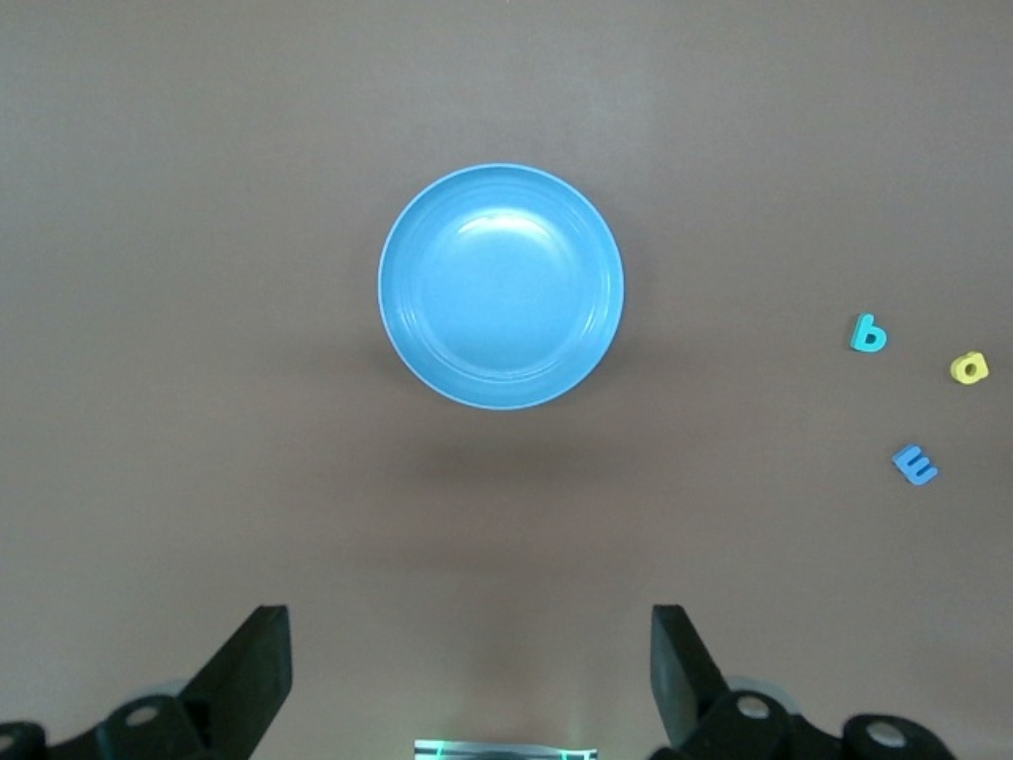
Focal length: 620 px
Q: Test: the blue plate seen at 500,268 width greater than 40 centimeters?
A. No
B. Yes
A: A
